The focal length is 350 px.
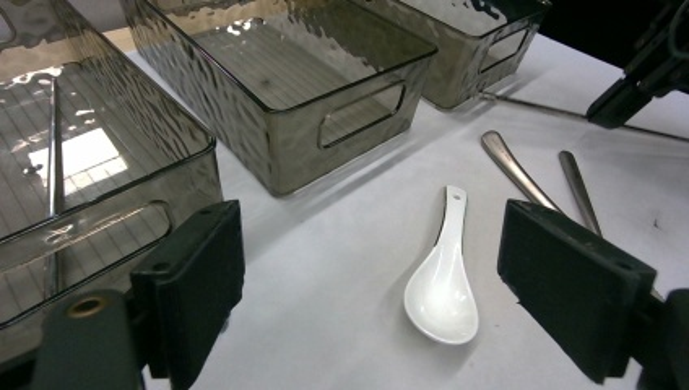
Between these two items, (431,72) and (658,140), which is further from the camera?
(658,140)

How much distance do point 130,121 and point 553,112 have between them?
402 millimetres

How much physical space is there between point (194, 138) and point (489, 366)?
0.20 metres

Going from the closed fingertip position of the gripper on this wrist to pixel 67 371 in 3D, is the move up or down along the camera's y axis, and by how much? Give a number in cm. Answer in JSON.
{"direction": "down", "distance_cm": 1.7}

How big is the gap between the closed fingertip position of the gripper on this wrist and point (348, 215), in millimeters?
138

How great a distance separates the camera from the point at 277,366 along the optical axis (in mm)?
181

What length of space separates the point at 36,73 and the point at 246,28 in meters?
0.21

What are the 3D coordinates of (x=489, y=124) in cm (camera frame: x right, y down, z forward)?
(14.2, -6.9, 34.3)

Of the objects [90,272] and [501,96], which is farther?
[501,96]

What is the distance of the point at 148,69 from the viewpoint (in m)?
0.34

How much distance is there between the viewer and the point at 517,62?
39.9 centimetres

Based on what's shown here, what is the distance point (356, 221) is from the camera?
248 millimetres

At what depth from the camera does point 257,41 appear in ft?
1.29

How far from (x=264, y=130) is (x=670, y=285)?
29.2 centimetres

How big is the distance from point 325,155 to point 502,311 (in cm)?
15.3

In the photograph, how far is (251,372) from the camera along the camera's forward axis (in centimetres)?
17.8

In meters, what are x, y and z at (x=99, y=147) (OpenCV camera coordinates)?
(-0.184, -0.036, 0.264)

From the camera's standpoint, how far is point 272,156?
22.4 centimetres

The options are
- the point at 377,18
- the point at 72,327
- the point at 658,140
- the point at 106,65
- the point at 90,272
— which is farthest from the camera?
the point at 658,140

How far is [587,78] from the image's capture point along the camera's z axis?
16.77 inches

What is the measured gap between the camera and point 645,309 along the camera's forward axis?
0.210ft

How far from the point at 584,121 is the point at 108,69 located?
0.44m

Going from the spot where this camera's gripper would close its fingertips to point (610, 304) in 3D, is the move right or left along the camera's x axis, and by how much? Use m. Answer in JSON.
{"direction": "right", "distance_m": 0.040}

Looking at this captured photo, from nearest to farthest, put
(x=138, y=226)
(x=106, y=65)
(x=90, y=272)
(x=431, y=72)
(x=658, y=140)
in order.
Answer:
(x=90, y=272)
(x=138, y=226)
(x=106, y=65)
(x=431, y=72)
(x=658, y=140)

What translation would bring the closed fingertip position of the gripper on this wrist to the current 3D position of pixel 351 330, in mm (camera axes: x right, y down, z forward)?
(-5, 69, 84)

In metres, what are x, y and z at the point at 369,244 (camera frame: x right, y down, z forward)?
(0.017, 0.033, 0.237)
